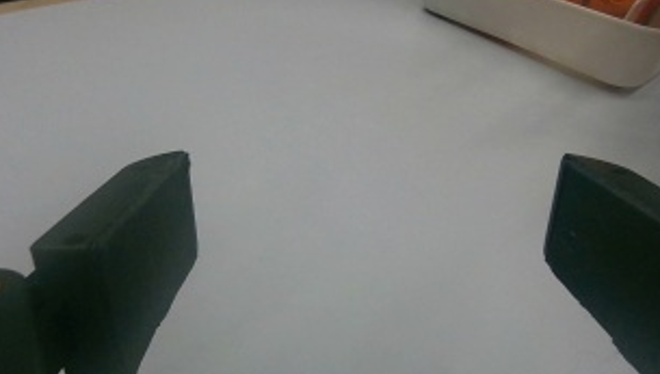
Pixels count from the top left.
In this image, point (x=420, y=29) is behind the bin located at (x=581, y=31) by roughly 70 mm.
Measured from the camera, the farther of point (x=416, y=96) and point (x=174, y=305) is point (x=416, y=96).
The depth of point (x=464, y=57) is 389 mm.
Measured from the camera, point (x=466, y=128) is 306 mm away.
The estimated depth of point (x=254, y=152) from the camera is 265 mm.
